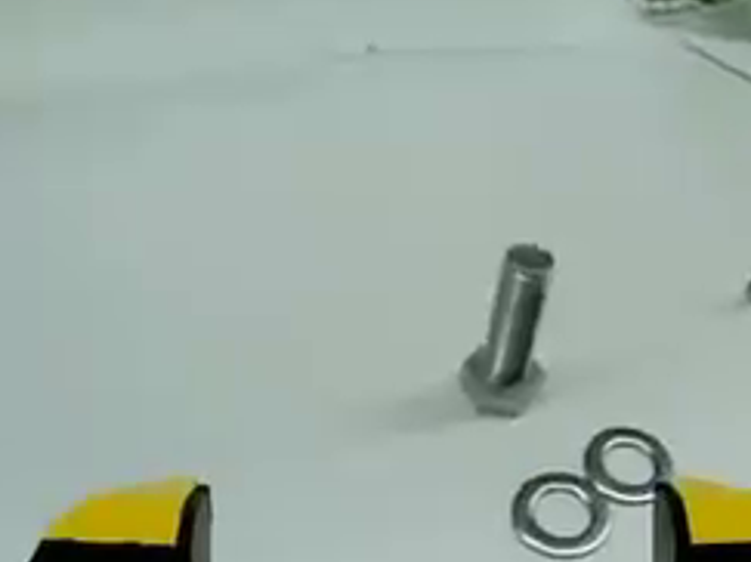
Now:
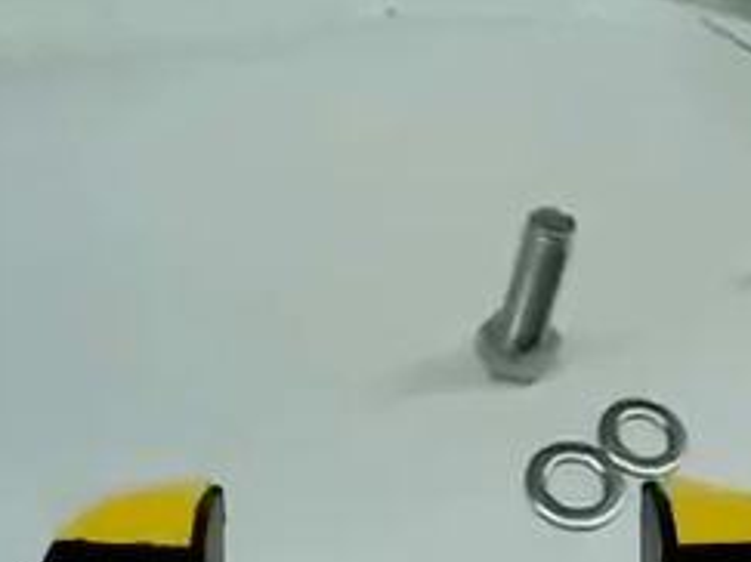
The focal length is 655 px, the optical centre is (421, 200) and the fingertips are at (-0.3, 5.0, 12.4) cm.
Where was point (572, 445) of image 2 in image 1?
[558, 476]
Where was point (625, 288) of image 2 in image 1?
[608, 320]
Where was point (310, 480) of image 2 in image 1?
[300, 512]
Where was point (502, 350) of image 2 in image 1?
[486, 384]
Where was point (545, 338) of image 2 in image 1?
[528, 372]
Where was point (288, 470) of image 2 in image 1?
[280, 500]
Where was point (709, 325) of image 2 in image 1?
[693, 353]
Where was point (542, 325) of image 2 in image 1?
[525, 360]
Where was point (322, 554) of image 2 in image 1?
out of view
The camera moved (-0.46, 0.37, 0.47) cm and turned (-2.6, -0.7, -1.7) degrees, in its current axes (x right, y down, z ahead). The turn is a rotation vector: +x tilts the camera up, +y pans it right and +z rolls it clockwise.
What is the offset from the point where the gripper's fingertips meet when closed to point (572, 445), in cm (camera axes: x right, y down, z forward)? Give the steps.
Same point in image 1: (558, 476)
Lens distortion: noticeable, but triangulation still works here
Corrected for the turn = (558, 476) rotated by (2.6, 0.7, 1.7) degrees = (556, 446)
Disparity in x = 556 − 572 = -16 px
Pixels from centre = 556 − 421 = 135 px
Depth = (focal length × move right − pixels from centre × move ahead) / disparity = (655 × (-0.46) − 135 × 0.47) / (-16) = (-301.3 − 63.45) / (-16) = -364.75 / (-16) = 22.8 cm
Right of the camera ≈ 5.7 cm
Down from the camera ≈ 9.2 cm
Offset = (right, down, depth) − fingertips = (5.7, 9.2, 22.8) − (-0.3, 5.0, 12.4) = (6.0, 4.2, 10.4) cm
Between the fingers? no
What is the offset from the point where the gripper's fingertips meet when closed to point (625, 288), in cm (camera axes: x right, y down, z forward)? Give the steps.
Same point in image 1: (608, 320)
Lens distortion: small
Corrected for the turn = (608, 320) rotated by (2.6, 0.7, 1.7) degrees = (612, 295)
Disparity in x = 612 − 625 = -13 px
Pixels from centre = 612 − 421 = 191 px
Depth = (focal length × move right − pixels from centre × move ahead) / disparity = (655 × (-0.46) − 191 × 0.47) / (-13) = (-301.3 − 89.77) / (-13) = -391.07 / (-13) = 30.1 cm
Right of the camera ≈ 9.8 cm
Down from the camera ≈ 4.2 cm
Offset = (right, down, depth) − fingertips = (9.8, 4.2, 30.1) − (-0.3, 5.0, 12.4) = (10.1, -0.8, 17.7) cm
Between the fingers? no
